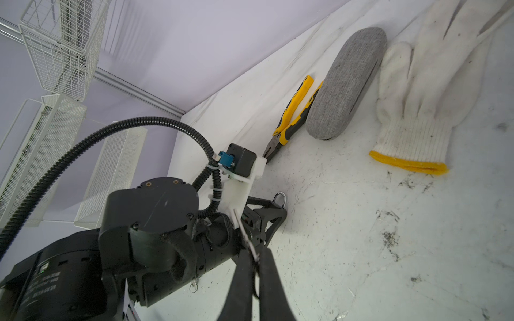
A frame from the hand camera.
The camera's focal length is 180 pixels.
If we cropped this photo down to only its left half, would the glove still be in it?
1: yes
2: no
2

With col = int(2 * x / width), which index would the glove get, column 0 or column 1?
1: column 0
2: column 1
2

